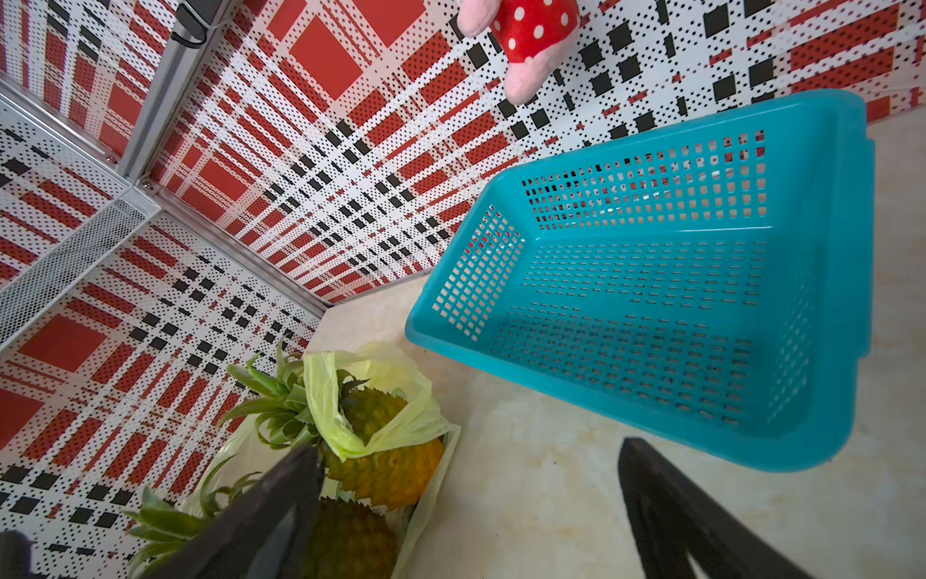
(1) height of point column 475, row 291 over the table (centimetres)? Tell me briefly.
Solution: It's 4.9 centimetres up.
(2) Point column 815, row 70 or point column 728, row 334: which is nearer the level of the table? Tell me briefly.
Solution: Point column 728, row 334 is lower.
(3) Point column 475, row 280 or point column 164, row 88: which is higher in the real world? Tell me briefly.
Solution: Point column 164, row 88 is higher.
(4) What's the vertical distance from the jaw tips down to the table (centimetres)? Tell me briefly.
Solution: The tips are 22.8 centimetres up.
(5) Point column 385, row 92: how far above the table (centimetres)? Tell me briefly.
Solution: Its height is 26.9 centimetres.
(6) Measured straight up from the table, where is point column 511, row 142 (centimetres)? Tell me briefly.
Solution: It's 12.2 centimetres up.
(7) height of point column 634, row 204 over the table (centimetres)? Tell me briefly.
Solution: Its height is 3.9 centimetres.
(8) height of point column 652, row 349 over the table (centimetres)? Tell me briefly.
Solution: It's 0.0 centimetres up.
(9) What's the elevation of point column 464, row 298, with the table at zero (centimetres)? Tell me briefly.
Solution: It's 5.7 centimetres up.
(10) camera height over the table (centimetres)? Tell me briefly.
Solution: The camera is at 31.2 centimetres.
